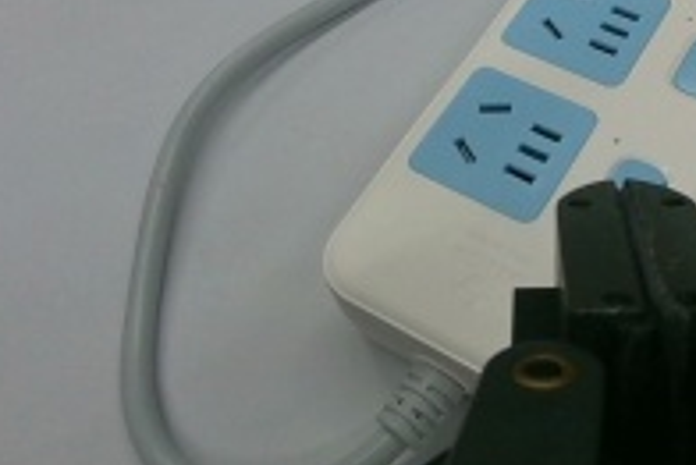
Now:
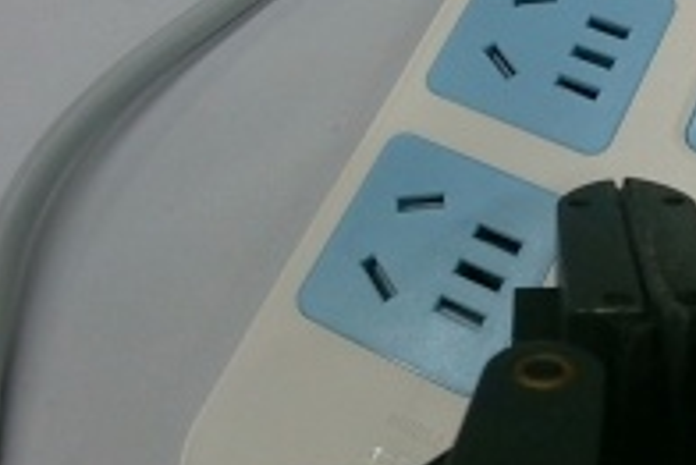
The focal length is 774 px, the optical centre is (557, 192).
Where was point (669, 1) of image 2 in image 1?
[667, 1]
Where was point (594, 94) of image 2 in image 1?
[614, 52]
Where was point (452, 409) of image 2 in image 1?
[512, 230]
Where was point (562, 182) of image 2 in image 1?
[591, 102]
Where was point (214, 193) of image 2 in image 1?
[331, 122]
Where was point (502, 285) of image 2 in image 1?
[548, 160]
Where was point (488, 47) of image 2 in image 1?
[544, 20]
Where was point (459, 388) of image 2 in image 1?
[517, 217]
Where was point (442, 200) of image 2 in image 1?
[509, 108]
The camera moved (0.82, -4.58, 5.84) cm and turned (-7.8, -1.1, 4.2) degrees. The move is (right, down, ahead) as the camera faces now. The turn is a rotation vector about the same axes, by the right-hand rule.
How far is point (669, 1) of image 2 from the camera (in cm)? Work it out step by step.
Same point in image 1: (667, 1)
Lens distortion: small
Corrected for the turn = (667, 1) rotated by (7.8, 1.1, -4.2) degrees = (669, -125)
Parallax in y = -125 - 1 = -126 px
Pixels from centre = -125 - 192 = -317 px
Depth = (focal length × move down - pixels from centre × move ahead) / parallax = (774 × (-4.58) - (-317) × 5.84) / (-126) = (-3544.92 - (-1851.28)) / (-126) = -1693.64 / (-126) = 13.4 cm
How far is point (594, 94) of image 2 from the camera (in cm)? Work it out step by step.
Same point in image 1: (614, 52)
Lens distortion: small
Corrected for the turn = (614, 52) rotated by (7.8, 1.1, -4.2) degrees = (616, -65)
Parallax in y = -65 - 94 = -159 px
Pixels from centre = -65 - 192 = -257 px
Depth = (focal length × move down - pixels from centre × move ahead) / parallax = (774 × (-4.58) - (-257) × 5.84) / (-159) = (-3544.92 - (-1500.88)) / (-159) = -2044.04 / (-159) = 12.9 cm
